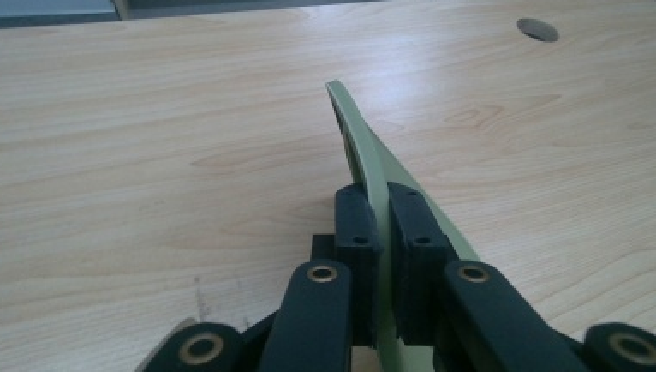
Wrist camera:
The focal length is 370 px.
- nearest pick (the surface at [586, 132], the surface at [432, 26]): the surface at [586, 132]
- true distance the surface at [259, 249] to the surface at [297, 150]: 81 millimeters
- nearer to lens (the surface at [259, 249] / the surface at [632, 235]): the surface at [259, 249]
- the surface at [168, 227] range from camera: 216 millimeters
- nearest to cam (the surface at [190, 295]|the surface at [297, 150]): the surface at [190, 295]
